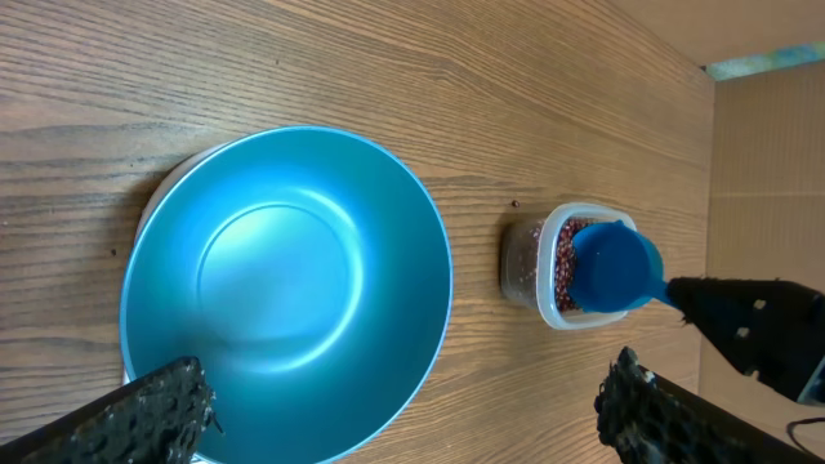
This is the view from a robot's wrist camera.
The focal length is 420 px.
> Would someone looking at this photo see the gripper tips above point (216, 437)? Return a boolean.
True.
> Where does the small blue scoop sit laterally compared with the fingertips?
18.9 centimetres to the right to line up with the small blue scoop.
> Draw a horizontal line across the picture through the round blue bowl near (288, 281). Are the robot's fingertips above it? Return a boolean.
False.
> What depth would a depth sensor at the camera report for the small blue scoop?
Roughly 38.7 centimetres from the viewpoint.
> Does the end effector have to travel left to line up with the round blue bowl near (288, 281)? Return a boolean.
True
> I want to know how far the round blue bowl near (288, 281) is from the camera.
Roughly 26.3 centimetres.
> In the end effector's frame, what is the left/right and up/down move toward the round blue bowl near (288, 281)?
The sideways and vertical offset from the gripper's axis to the round blue bowl near (288, 281) is 7.8 centimetres to the left and 7.1 centimetres down.
